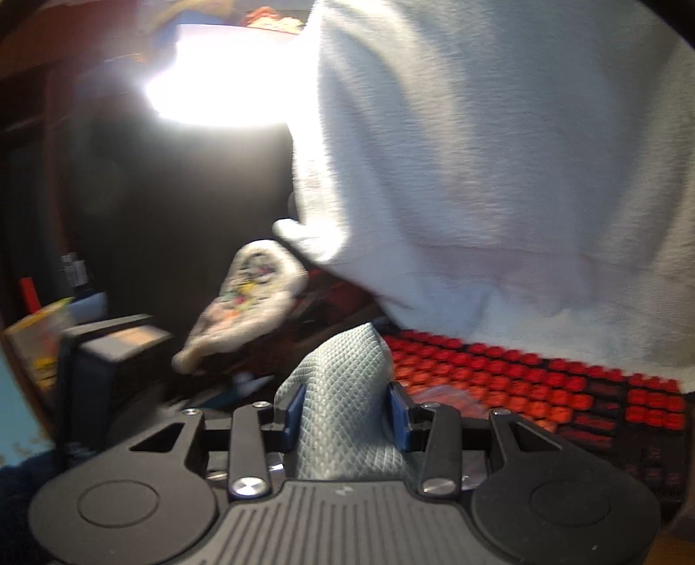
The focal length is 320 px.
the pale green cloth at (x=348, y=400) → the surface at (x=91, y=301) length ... 48.2 centimetres
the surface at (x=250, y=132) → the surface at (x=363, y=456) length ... 45.9 centimetres
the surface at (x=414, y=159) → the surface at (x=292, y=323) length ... 20.3 centimetres
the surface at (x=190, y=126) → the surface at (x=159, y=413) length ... 37.4 centimetres
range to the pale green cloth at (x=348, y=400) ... 11.6 centimetres
